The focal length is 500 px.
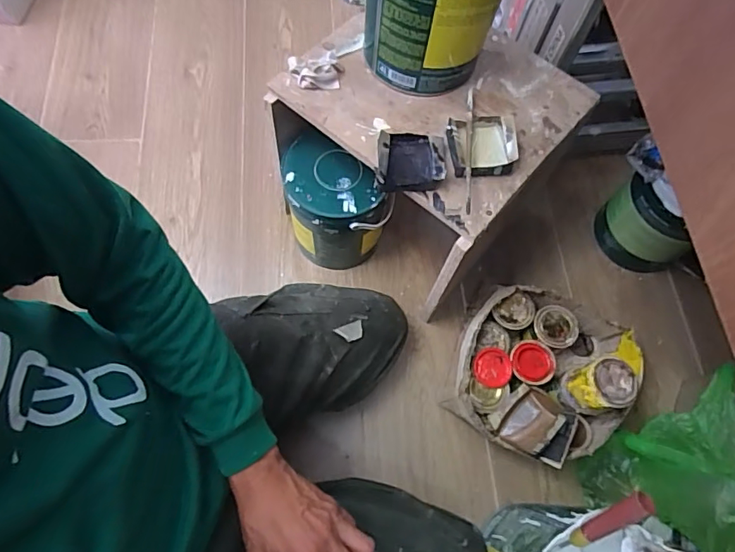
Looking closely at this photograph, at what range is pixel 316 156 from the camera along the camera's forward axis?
2.519 ft

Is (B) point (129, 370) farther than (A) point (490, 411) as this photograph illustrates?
No

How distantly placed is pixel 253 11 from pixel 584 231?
87.0cm

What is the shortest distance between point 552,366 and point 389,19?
1.815 ft

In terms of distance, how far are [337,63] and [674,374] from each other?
30.12 inches

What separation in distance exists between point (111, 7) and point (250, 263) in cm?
66.3

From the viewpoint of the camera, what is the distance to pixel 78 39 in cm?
104.1

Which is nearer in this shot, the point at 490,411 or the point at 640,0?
the point at 640,0

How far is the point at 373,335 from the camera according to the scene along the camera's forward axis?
721 mm

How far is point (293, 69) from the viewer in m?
0.66

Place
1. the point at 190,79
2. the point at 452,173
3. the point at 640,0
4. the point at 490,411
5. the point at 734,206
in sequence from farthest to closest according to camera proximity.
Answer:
the point at 190,79, the point at 490,411, the point at 452,173, the point at 640,0, the point at 734,206

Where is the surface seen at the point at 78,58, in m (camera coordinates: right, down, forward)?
(-0.595, -0.447, 1.022)

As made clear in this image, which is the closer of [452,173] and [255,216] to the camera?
[452,173]

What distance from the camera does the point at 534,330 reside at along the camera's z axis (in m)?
0.81

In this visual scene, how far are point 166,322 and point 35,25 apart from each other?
0.99 meters

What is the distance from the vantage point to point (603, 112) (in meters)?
1.02

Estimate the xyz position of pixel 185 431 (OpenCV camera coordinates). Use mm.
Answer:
(-159, 136, 435)

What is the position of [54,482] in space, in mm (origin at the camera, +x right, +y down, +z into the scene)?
(-198, 130, 314)

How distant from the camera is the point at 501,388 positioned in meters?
0.77

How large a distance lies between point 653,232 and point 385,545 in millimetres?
668

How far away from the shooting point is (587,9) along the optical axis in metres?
0.65

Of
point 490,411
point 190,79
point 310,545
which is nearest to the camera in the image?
point 310,545

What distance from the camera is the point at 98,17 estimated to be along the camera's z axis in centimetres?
105.6
